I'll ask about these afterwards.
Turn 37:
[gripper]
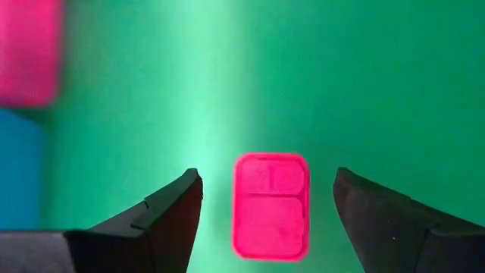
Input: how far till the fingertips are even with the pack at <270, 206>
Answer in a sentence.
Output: Measured along the approach axis, the fingertips are short of the pack at <270, 206> by 0.032 meters.
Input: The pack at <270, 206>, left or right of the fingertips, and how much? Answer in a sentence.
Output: The horizontal offset in the image from the tool tip to the pack at <270, 206> is 0.006 meters right.
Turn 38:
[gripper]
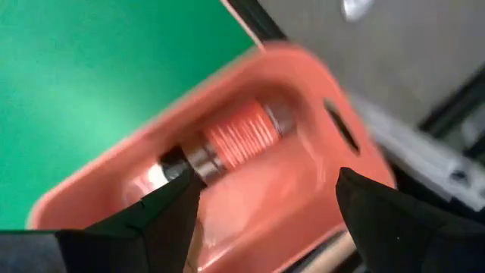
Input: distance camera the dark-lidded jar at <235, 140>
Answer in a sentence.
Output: Relative to the camera, the dark-lidded jar at <235, 140> sits at a depth of 0.191 meters.
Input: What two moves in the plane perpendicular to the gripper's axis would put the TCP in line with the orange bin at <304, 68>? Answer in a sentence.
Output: Centering the claw on the orange bin at <304, 68> means moving it 0.029 meters right and 0.044 meters up.
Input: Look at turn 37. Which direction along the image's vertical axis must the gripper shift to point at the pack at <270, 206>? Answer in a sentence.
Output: Going by the hand-eye camera, the hand must shift toward the pack at <270, 206> down.
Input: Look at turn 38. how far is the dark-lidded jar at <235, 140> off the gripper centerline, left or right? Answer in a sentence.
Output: The side offset from the fingertips to the dark-lidded jar at <235, 140> works out to 0.017 meters left.
